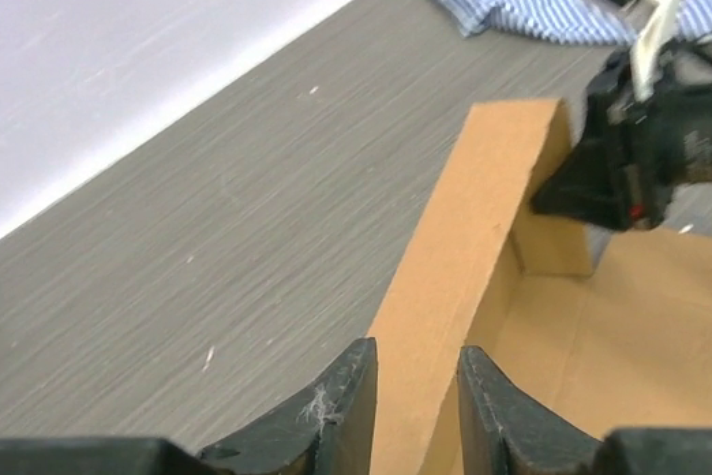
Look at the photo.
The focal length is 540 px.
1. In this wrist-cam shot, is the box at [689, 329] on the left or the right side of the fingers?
Going by the photo, right.
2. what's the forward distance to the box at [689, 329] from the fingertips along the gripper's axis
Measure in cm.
That'd be 16.9 centimeters.
